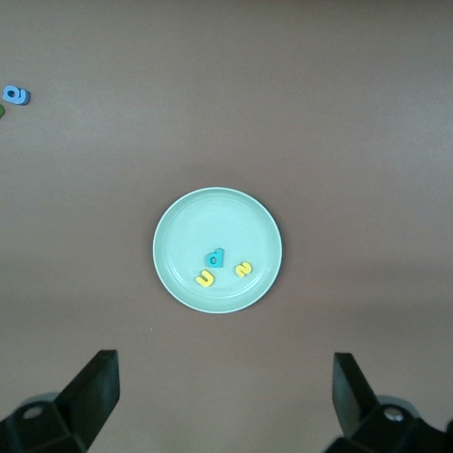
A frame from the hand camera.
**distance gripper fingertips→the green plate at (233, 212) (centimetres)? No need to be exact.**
Around 42 centimetres, I'd say.

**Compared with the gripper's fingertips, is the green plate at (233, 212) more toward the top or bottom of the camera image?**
The green plate at (233, 212) is closer to the top edge than the gripper's fingertips.

